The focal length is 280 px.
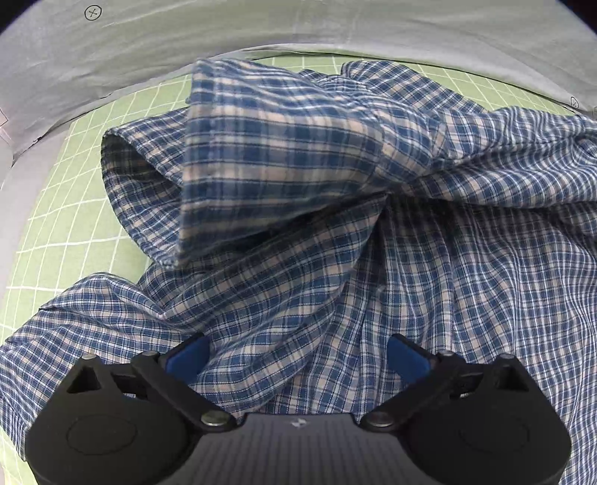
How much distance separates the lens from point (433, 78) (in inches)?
10.08

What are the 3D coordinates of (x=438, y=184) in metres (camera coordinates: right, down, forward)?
(0.072, -0.046, 0.126)

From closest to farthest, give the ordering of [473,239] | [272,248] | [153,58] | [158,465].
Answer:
1. [158,465]
2. [272,248]
3. [473,239]
4. [153,58]

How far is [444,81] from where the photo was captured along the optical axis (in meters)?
0.25

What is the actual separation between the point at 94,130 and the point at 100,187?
135 mm

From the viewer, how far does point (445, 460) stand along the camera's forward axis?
0.04 metres

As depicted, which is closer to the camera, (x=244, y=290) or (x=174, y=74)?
(x=244, y=290)

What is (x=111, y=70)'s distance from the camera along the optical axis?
0.26m

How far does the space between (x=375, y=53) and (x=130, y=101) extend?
1.097ft

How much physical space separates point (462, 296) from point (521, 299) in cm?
5.2

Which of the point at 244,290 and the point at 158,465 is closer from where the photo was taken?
the point at 158,465

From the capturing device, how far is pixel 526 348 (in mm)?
135

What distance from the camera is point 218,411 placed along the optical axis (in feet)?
0.21

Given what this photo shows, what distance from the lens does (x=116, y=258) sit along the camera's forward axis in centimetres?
19.6

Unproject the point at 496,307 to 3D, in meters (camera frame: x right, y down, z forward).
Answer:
(0.127, 0.022, 0.146)

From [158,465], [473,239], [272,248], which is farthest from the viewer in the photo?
[473,239]

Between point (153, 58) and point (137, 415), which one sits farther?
point (153, 58)

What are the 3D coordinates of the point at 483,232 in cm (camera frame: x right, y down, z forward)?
(13.3, -3.0, 16.8)

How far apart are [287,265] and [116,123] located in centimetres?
32.4

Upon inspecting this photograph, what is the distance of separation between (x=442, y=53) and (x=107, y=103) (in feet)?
1.65

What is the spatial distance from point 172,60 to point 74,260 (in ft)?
0.97

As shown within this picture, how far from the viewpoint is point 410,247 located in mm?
163

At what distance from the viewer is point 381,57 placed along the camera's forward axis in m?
0.27
